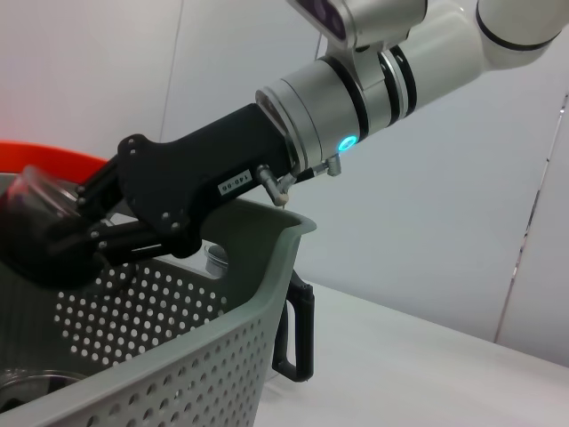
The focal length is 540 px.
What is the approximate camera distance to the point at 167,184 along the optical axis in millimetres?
313

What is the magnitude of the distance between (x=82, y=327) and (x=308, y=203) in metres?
0.550

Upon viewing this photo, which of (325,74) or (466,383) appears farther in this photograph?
(466,383)

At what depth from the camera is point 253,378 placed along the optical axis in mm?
317

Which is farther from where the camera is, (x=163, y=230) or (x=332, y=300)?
(x=332, y=300)

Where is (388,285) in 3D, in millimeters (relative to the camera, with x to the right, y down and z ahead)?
(181, 112, 893)

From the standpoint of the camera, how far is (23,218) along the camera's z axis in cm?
31.9

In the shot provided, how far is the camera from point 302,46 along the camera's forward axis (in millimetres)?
837

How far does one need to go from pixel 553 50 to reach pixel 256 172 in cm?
63.7

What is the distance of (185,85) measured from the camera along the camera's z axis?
67.1 centimetres

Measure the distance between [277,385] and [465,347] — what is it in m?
0.350

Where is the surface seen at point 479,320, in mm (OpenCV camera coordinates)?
(311, 161, 847)

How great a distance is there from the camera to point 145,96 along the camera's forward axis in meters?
0.563

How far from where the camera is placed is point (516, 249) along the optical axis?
2.680 ft

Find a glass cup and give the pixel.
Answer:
[31,200]

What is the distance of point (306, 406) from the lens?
51.0cm

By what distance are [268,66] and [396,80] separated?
18.96 inches

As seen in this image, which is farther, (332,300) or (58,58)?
(332,300)
